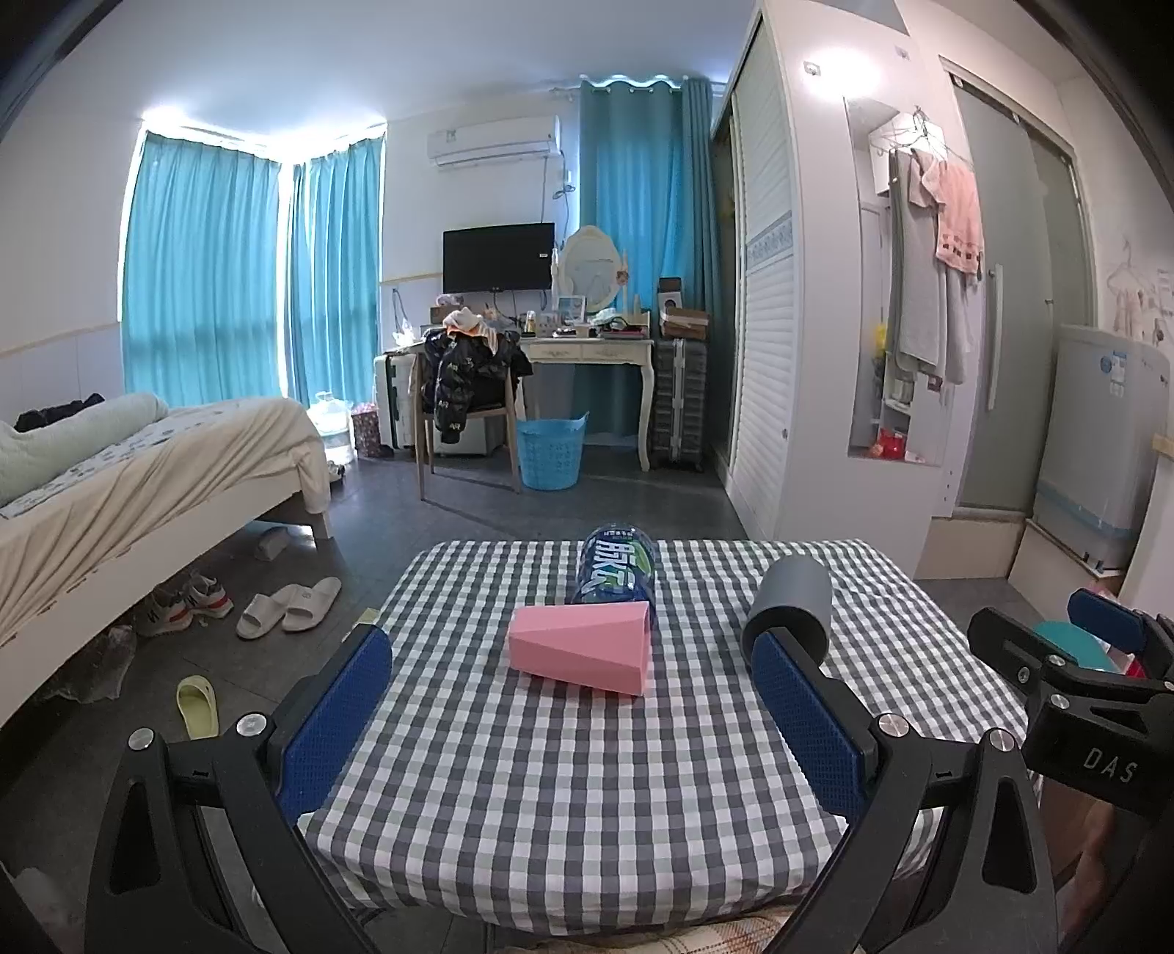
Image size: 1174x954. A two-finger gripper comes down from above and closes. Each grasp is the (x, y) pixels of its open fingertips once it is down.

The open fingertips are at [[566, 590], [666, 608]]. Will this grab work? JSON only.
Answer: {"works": true}

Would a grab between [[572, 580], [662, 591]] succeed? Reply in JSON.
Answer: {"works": true}

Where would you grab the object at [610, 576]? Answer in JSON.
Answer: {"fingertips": [[564, 596], [666, 610]]}

